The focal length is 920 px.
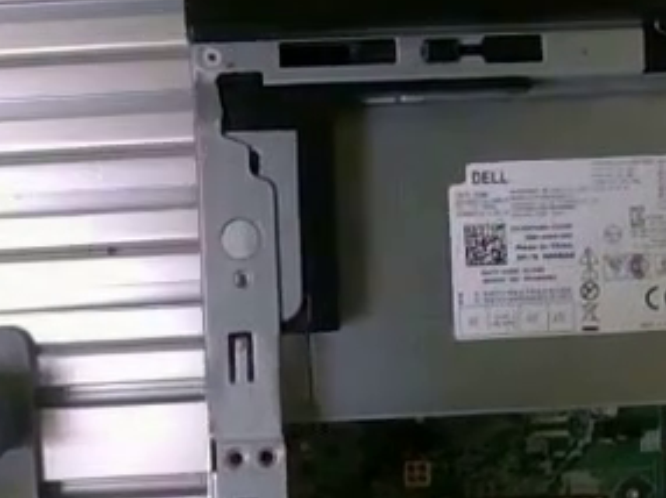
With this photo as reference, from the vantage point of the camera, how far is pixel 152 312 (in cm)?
37.0

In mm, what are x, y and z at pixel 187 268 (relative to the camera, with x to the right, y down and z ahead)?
(-60, 8, 372)

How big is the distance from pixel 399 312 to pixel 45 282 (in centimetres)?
19.3

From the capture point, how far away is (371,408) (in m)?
0.224

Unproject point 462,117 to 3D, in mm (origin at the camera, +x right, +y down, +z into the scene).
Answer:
(30, -31, 229)

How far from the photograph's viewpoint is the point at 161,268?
0.371 meters

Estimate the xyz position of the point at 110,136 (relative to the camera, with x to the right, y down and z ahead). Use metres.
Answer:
(-0.091, -0.046, 0.370)

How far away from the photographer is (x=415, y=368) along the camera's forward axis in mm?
226

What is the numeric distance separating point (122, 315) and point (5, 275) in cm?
5.0

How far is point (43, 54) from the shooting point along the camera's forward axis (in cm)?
36.7

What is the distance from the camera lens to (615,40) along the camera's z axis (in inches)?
8.82

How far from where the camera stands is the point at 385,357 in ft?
0.737

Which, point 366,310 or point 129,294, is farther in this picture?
point 129,294

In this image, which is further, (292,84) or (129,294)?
(129,294)

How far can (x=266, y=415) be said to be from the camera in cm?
20.6

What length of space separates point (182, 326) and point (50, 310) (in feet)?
0.180

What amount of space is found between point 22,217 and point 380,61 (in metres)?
0.204

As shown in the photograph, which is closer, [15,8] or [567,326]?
[567,326]

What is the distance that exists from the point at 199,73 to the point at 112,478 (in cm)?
21.3

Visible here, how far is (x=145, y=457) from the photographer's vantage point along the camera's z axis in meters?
0.368

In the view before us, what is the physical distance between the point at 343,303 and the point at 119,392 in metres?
0.175
